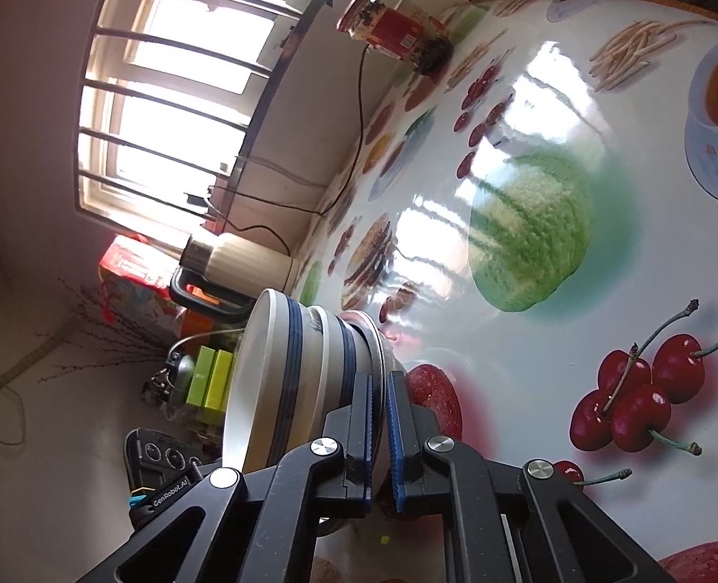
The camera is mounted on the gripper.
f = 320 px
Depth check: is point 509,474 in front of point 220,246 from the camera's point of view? Yes
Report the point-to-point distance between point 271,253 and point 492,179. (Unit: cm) The distance is about 54.4 centimetres.
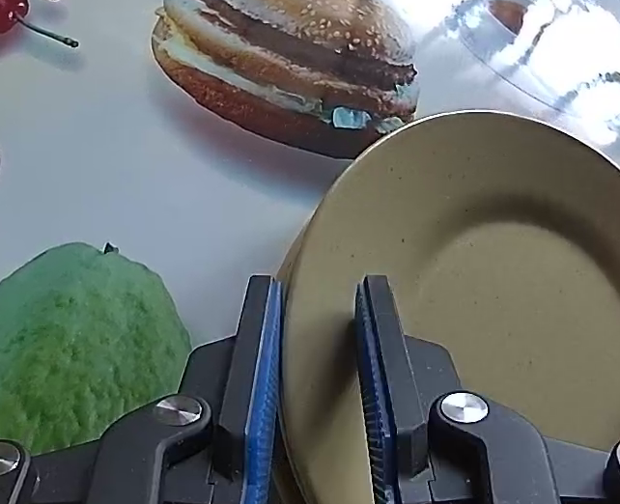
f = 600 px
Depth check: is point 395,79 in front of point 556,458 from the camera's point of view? No
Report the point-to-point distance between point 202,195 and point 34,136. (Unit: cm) The distance is about 5.0 centimetres.
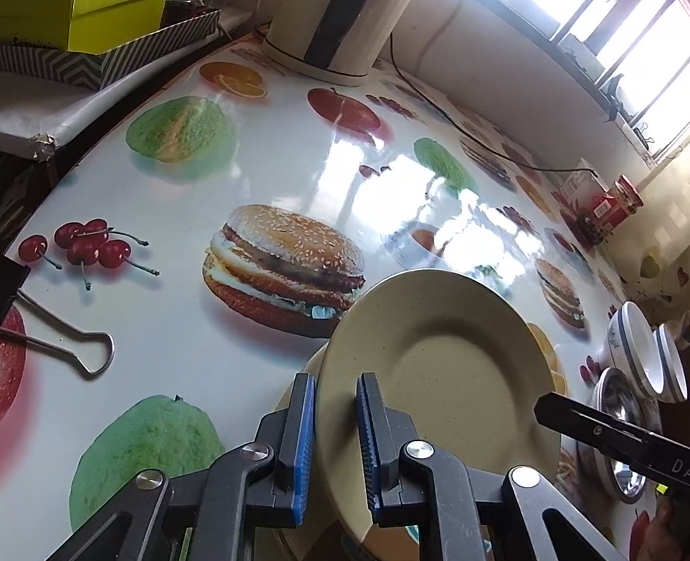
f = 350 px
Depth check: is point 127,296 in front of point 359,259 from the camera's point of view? Yes
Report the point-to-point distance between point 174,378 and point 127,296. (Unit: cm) The distance is about 4.8 centimetres.
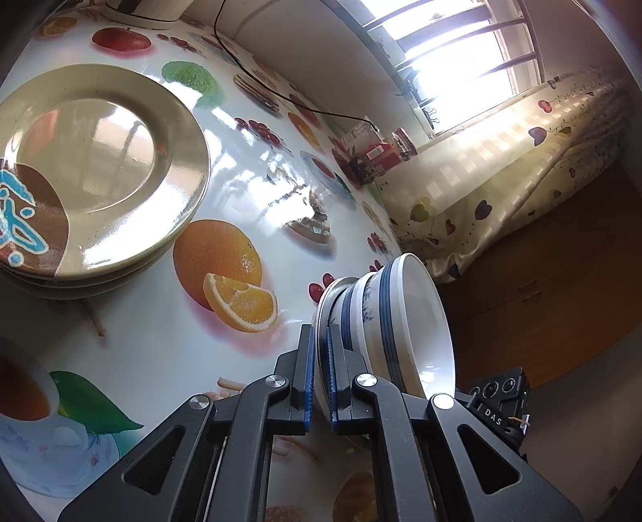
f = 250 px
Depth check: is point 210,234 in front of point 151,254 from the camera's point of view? No
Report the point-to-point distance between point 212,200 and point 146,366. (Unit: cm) The distance is about 11.7 centimetres.
